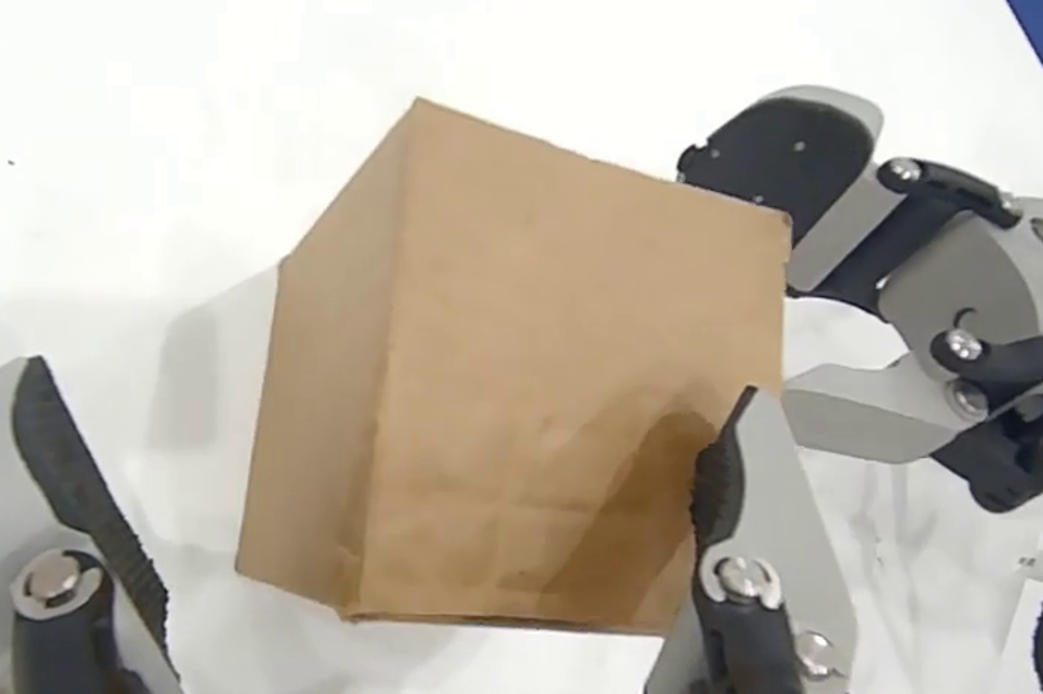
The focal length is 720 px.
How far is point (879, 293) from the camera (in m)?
0.206
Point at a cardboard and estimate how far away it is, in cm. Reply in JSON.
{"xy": [510, 343], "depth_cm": 11.5}
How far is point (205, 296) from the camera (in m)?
0.176
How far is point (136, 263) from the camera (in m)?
0.169
